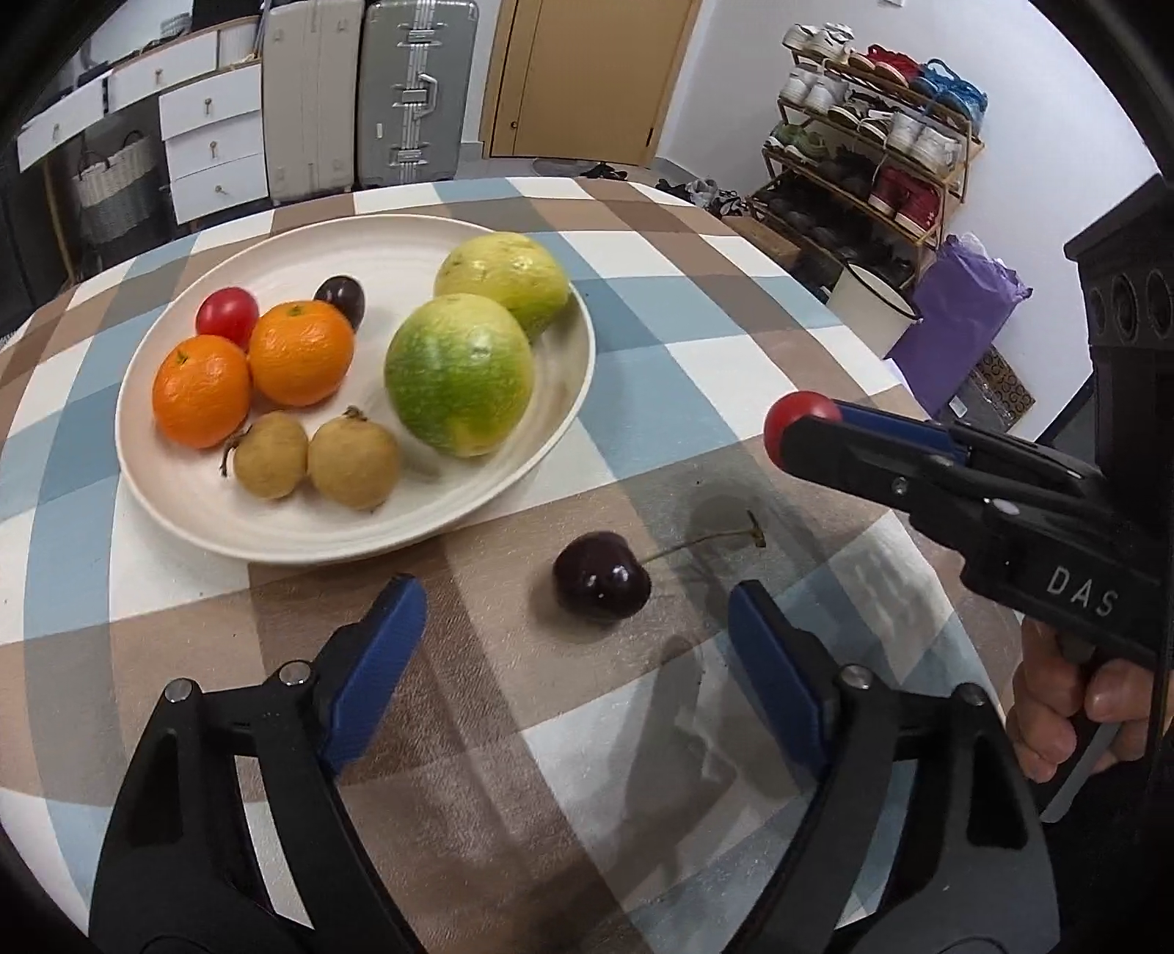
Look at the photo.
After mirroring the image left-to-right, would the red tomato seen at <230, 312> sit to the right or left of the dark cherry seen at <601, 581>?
right
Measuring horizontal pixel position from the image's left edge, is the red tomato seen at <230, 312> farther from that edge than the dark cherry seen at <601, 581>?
no
